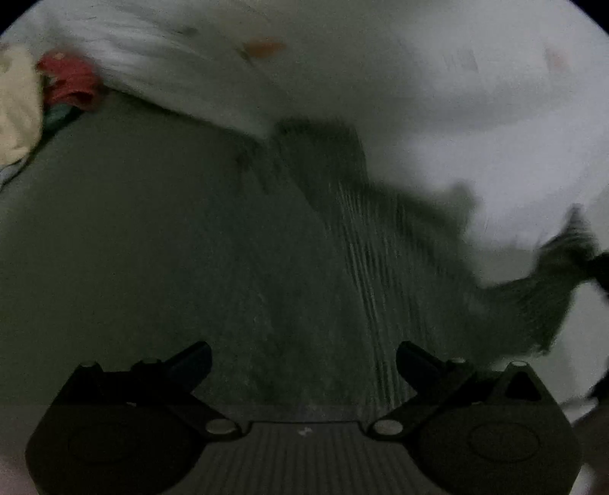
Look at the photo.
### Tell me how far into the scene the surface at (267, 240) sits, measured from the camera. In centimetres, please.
Maybe 27.3 cm.

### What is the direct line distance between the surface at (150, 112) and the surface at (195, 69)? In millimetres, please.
It comes to 90 mm.

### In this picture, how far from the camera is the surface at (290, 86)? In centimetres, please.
Depth: 34.0 cm.

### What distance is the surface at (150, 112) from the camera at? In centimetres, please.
About 31.4 cm.

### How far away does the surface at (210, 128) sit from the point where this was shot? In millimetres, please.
Approximately 343 mm.

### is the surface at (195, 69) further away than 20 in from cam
no

